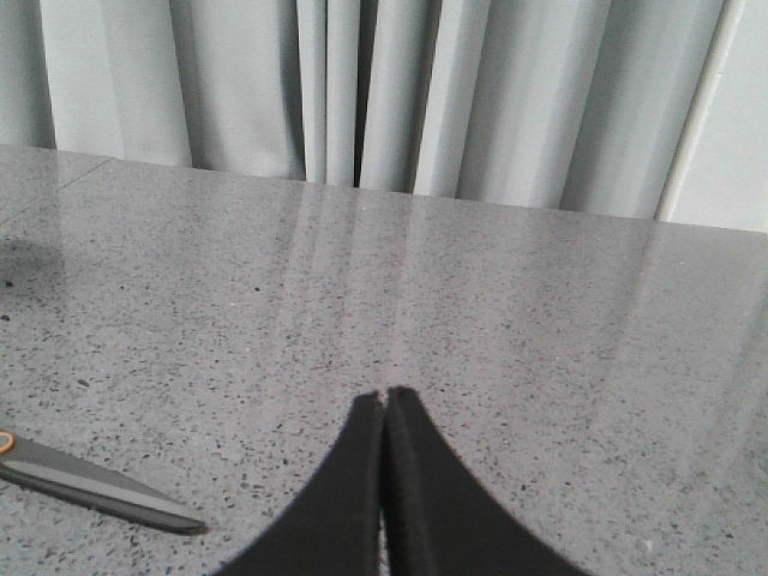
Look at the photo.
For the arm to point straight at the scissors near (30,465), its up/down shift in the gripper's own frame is 6.2 centimeters down.
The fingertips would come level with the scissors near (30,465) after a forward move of 7.2 centimeters.
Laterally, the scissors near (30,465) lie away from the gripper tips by 12.3 centimeters to the left.
